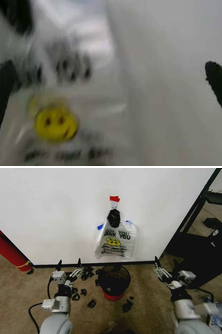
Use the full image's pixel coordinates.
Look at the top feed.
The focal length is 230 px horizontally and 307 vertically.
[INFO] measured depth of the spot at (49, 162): 48cm
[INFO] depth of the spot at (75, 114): 42cm
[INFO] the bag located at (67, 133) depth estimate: 44cm
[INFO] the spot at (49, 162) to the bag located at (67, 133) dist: 8cm
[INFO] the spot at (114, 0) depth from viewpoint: 40cm
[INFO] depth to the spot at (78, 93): 39cm
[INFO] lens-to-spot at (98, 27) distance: 36cm
